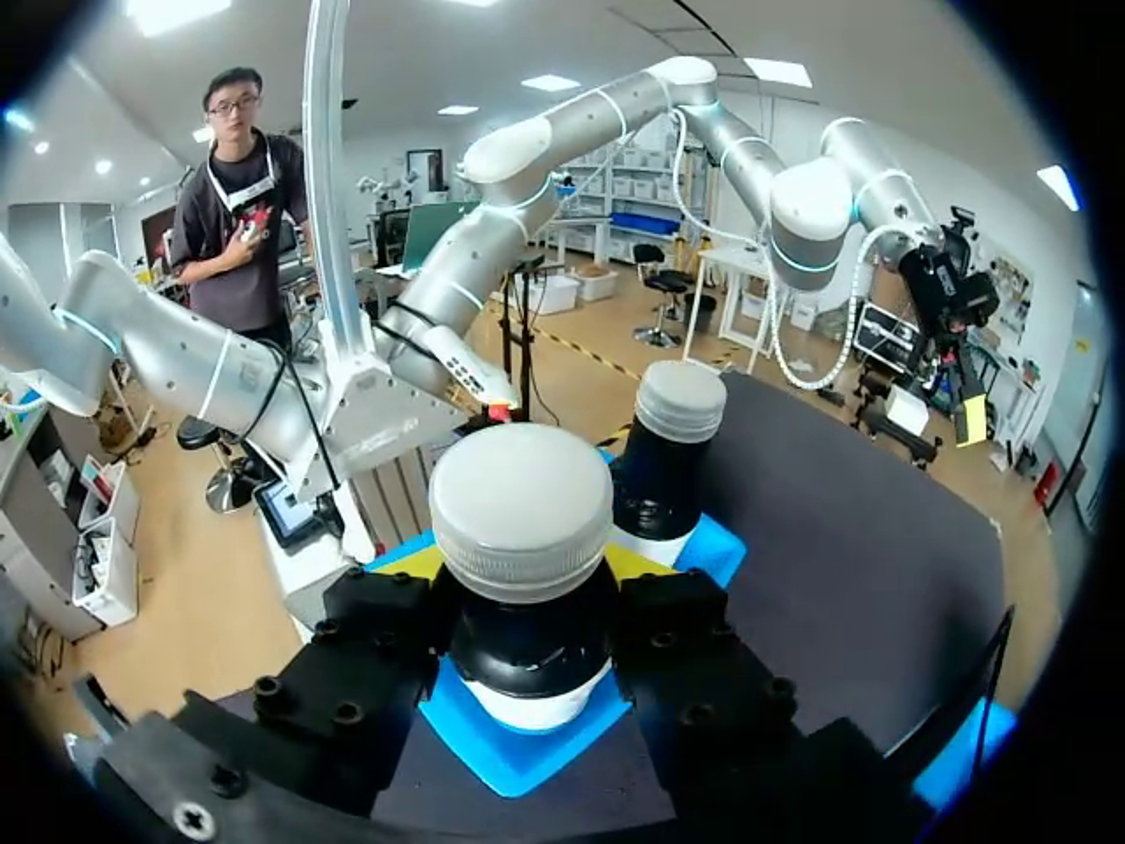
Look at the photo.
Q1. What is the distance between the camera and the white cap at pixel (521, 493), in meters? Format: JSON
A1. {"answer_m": 0.077}

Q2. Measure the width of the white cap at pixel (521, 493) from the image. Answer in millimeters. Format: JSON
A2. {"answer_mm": 38}

